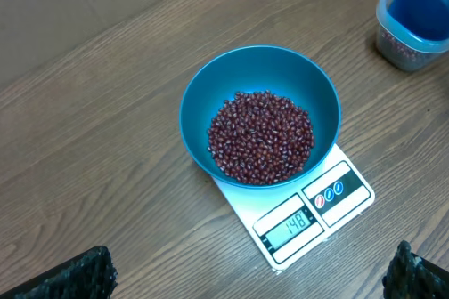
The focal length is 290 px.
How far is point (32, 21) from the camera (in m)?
0.420
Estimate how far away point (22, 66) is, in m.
0.456
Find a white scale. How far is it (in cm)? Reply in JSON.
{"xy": [292, 214], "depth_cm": 34.3}
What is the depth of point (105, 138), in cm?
41.5
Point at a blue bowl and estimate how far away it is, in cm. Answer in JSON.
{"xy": [257, 68], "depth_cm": 35.1}
